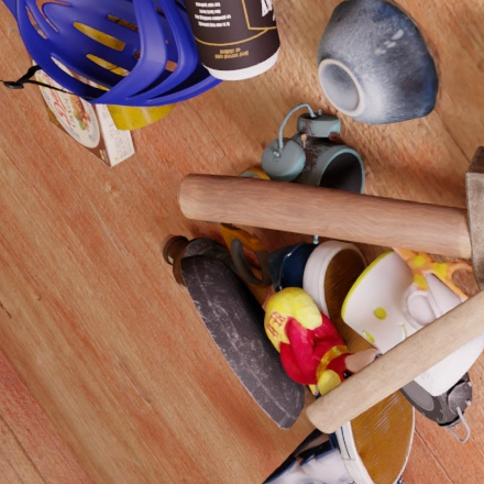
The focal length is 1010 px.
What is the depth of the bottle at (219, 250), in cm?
119.8
